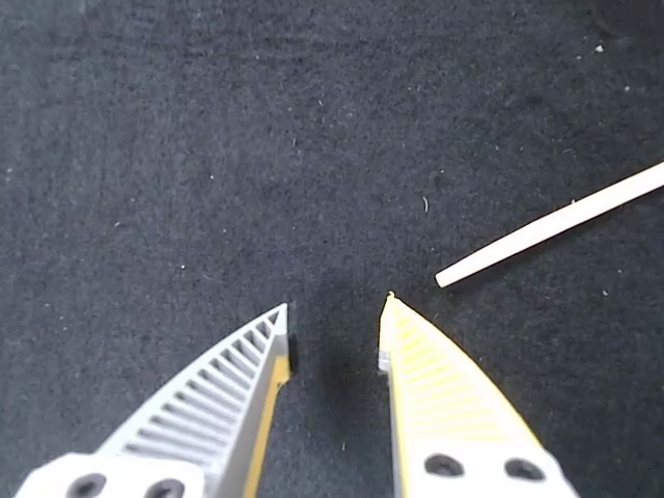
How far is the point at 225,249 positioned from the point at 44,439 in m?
0.07

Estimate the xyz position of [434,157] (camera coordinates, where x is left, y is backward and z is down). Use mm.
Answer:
(-34, -143, -26)

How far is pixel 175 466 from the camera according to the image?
2.82 inches

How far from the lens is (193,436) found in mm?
82

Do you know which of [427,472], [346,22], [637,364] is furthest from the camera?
[346,22]

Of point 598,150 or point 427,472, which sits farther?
point 598,150

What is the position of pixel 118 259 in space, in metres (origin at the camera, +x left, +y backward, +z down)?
(0.061, -0.143, 0.005)

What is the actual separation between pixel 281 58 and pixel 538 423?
132 mm

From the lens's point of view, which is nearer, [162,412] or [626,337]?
[162,412]

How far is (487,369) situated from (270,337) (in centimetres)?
6.4

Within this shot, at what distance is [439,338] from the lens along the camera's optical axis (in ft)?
0.35

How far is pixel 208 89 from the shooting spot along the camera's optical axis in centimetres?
15.0

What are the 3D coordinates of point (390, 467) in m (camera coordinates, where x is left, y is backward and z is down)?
(-0.019, -0.130, 0.062)

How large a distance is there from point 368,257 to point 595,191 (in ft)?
0.23

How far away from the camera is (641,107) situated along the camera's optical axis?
141 millimetres

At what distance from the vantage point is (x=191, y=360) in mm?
137

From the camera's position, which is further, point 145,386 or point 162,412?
point 145,386

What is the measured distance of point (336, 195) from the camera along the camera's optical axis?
142 millimetres

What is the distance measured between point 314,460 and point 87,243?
9.3 centimetres

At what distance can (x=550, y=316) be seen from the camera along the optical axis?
13.4 centimetres

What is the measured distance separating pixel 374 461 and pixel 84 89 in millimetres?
144

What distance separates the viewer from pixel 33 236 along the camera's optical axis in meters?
0.15

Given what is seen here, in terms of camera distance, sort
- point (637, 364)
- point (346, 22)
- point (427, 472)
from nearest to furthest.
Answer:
point (427, 472) → point (637, 364) → point (346, 22)
